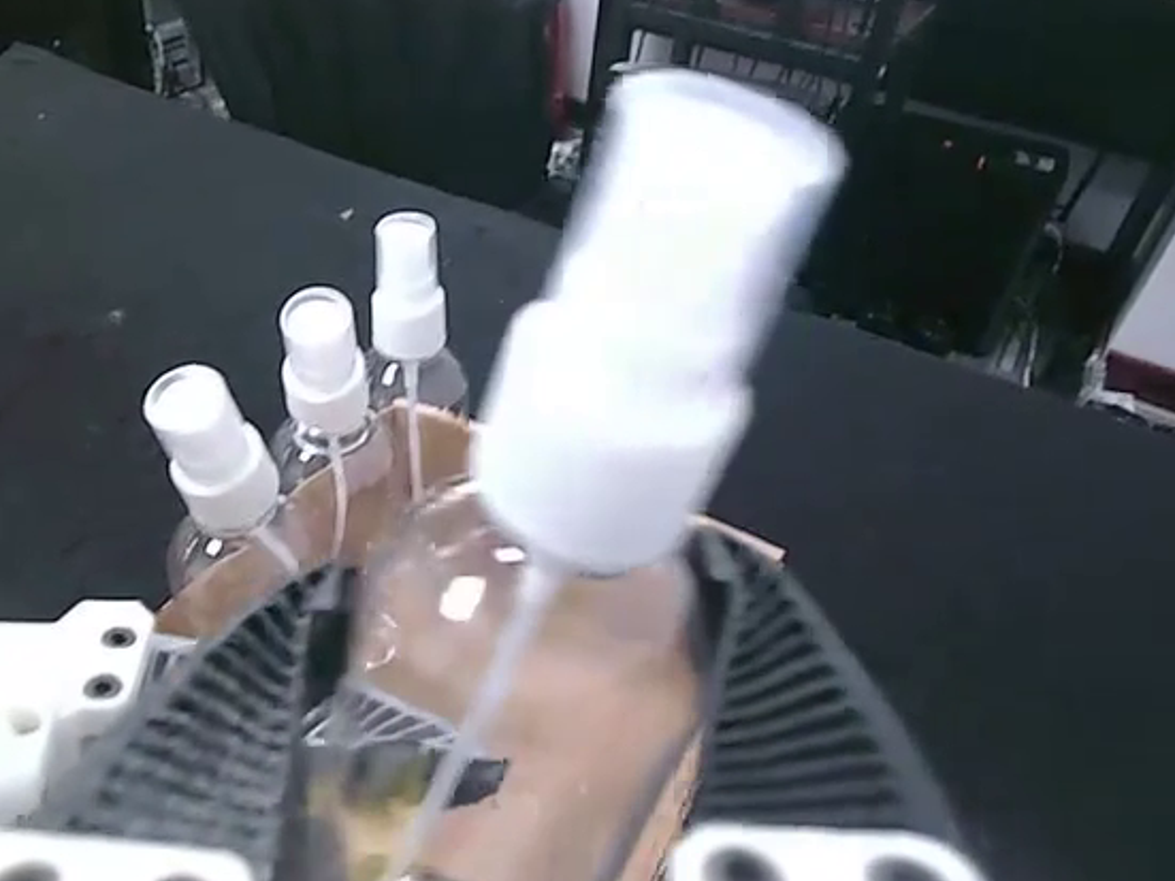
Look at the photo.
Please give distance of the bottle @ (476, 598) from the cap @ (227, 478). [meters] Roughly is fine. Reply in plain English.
The distance separating the bottle @ (476, 598) and the cap @ (227, 478) is roughly 0.13 meters.

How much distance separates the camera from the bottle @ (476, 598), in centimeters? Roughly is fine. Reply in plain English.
The bottle @ (476, 598) is at a depth of 10 centimeters.

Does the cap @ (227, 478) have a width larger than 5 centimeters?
Nope

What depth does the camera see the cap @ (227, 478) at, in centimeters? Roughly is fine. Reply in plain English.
The distance from the camera to the cap @ (227, 478) is 22 centimeters.

